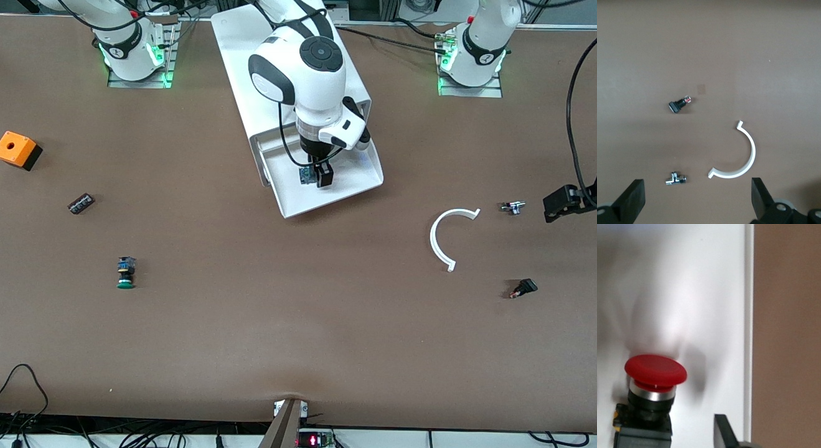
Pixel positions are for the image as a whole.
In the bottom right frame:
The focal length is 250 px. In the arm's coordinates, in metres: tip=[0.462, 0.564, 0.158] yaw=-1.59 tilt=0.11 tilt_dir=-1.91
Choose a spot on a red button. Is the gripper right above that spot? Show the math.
Red button: at (655, 371)
Going straight down, the gripper lands at: (656, 424)
Gap right in the image ≈ 0.000 m
Gap up in the image ≈ 0.039 m
Image right, in the arm's axes = (cos(yaw), sin(yaw)) = (cos(-1.59), sin(-1.59)) = (-0.019, -1.000)
Image up, in the arm's axes = (-sin(yaw), cos(yaw)) = (1.000, -0.019)
Move = gap right · image right + gap up · image up = 0.000 · (-0.019, -1.000) + 0.039 · (1.000, -0.019) = (0.039, -0.001) m
Goal = tip + move = (0.462, 0.564) + (0.039, -0.001) = (0.501, 0.563) m
Distance to move = √(0.039² + (-0.001)²) = 0.039 m
Lined up (within 0.02 m)? 0.039 ≥ 0.02, so no
